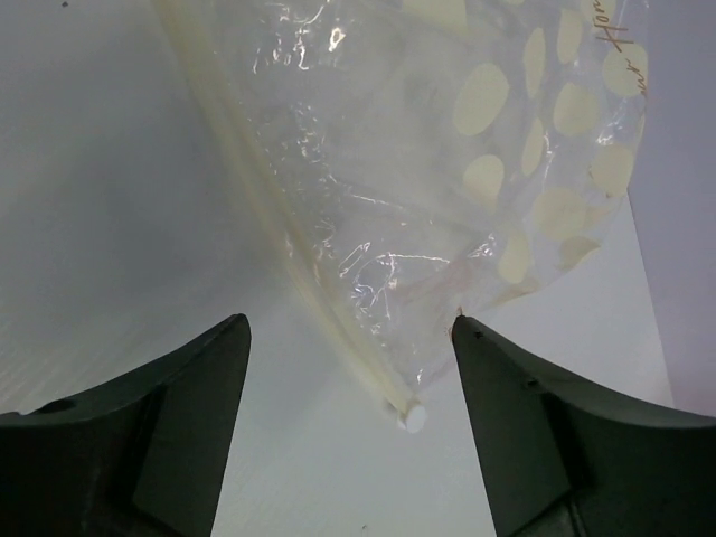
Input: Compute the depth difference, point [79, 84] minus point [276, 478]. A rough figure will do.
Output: Just about -7 centimeters.
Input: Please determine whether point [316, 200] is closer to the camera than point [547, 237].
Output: Yes
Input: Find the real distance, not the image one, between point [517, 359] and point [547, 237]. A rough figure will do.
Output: roughly 25 centimeters
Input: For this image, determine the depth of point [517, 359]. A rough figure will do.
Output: 10 centimeters.
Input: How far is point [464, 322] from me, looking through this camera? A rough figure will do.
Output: 15 centimeters.
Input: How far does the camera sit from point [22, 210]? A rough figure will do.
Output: It's about 13 centimeters away.
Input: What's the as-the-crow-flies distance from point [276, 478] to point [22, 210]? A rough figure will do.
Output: Best guess: 15 centimeters.
